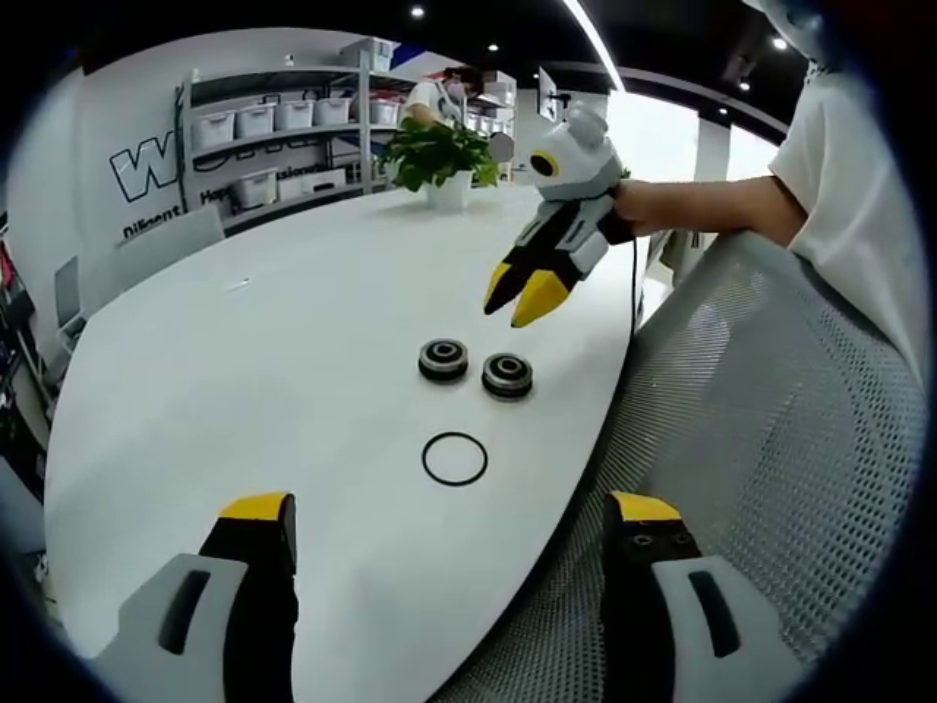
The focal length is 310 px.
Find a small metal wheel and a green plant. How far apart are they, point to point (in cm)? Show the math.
Small metal wheel: pixel (444, 358), depth ≈ 26.1 cm
Green plant: pixel (431, 154), depth ≈ 74.5 cm
Gap across the image ≈ 58.4 cm
Depth gap = 74.5 − 26.1 = 48.4 cm
Total distance = √(gap across the image² + depth gap²) = √(58.4² + 48.4²) = 75.8 cm
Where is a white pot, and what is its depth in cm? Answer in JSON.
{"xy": [447, 198], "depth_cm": 84.5}
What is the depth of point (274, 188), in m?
1.77
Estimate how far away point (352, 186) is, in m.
2.15
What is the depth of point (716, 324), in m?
0.20
